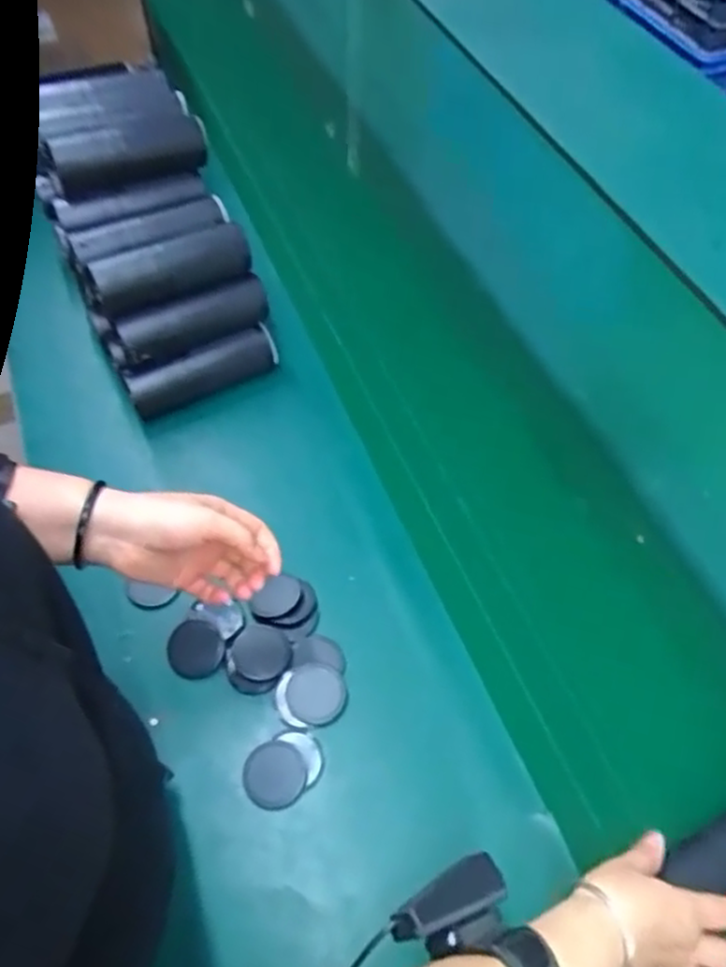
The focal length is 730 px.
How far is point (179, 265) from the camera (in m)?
0.752
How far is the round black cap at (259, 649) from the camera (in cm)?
65.5
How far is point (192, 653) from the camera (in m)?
0.653
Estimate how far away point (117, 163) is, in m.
0.782
